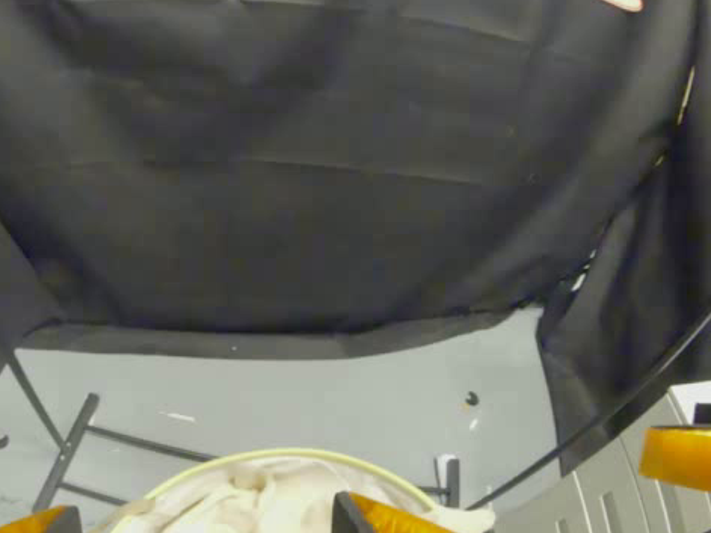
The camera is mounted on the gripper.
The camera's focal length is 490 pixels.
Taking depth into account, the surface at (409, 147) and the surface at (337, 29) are 32.8 centimetres apart.
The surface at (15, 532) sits 11.1 centimetres from the camera.
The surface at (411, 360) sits 143.1 centimetres from the camera.
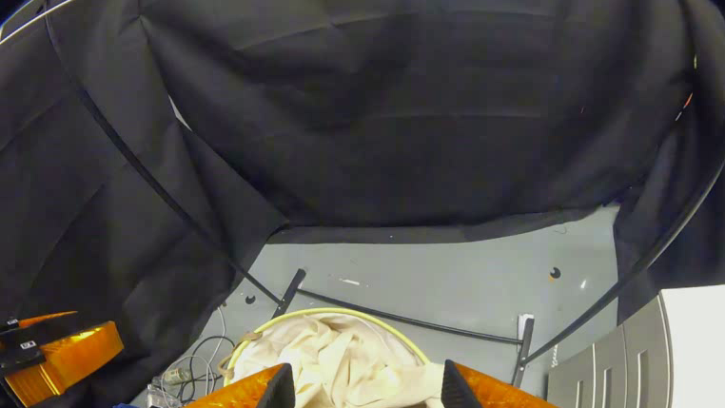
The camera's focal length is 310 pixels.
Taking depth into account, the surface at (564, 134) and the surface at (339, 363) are 97.2 centimetres apart.
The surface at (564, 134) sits 80.7 centimetres from the camera.
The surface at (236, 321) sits 99.9 centimetres from the camera.
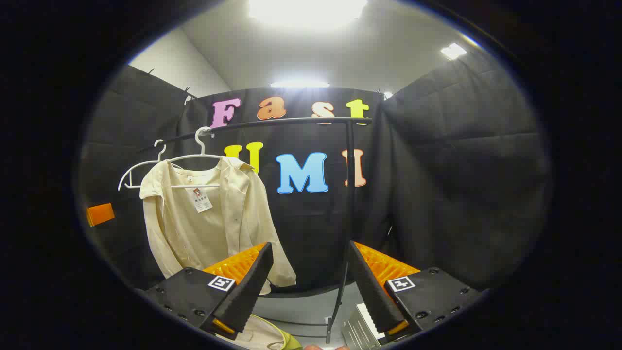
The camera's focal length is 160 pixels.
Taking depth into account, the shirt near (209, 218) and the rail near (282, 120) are 39.9 centimetres apart.
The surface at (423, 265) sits 58.1 centimetres from the camera.
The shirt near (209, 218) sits 39.5 centimetres from the camera.
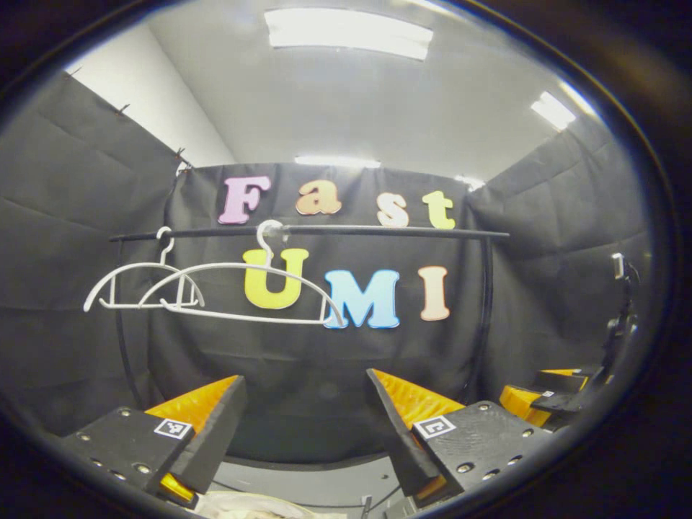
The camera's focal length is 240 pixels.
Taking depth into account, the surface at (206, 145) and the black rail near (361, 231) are 258.6 centimetres apart.
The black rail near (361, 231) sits 40.6 centimetres from the camera.
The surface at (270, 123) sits 223.0 centimetres from the camera.
